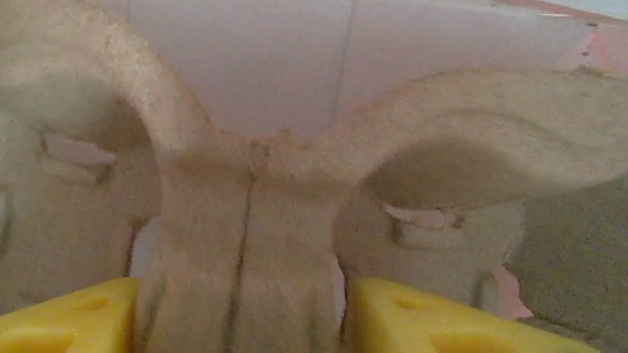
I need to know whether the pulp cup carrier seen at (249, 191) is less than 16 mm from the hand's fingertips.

no

